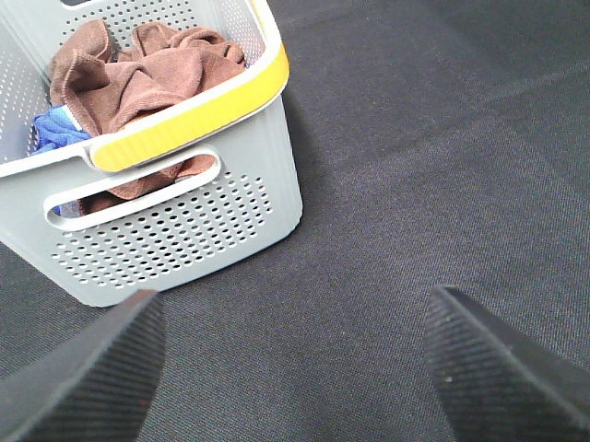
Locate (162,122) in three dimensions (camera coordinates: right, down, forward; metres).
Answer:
(-0.079, -0.048, 0.278)

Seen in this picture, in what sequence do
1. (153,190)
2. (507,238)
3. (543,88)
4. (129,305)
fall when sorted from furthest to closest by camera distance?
(543,88)
(507,238)
(153,190)
(129,305)

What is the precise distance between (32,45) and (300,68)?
0.326m

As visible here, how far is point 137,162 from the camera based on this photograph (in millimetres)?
288

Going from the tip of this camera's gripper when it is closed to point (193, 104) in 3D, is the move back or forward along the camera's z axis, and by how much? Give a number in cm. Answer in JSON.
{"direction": "forward", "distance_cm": 16.0}

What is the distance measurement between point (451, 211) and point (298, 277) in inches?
6.13

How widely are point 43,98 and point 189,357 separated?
37.0 centimetres

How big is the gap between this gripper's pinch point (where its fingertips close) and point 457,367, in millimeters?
42

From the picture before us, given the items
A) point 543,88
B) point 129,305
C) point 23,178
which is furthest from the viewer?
point 543,88

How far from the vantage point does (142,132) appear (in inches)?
10.90

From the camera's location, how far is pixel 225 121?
0.968 ft

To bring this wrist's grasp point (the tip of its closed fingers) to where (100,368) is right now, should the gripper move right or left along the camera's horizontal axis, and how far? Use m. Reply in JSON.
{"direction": "left", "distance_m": 0.035}

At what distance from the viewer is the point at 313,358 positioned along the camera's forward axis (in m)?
0.364

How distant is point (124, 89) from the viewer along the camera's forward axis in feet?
1.521

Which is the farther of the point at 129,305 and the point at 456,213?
the point at 456,213

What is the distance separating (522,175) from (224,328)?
31.2 cm

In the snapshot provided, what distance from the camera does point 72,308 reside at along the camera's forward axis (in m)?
0.433

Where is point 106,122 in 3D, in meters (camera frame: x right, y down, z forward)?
(-0.181, -0.076, 0.444)

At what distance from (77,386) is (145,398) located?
0.115ft

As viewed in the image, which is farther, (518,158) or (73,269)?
(518,158)

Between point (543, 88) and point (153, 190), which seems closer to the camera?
point (153, 190)

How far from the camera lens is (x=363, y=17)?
2.165 feet

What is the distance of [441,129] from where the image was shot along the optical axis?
49.4 centimetres

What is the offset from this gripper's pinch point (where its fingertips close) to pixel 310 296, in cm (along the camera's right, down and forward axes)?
(1.5, 5.2, 27.7)

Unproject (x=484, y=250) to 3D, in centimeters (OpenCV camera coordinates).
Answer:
(16.6, 4.3, 39.7)

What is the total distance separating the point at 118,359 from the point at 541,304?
357 mm

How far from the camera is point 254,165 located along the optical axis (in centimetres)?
34.8
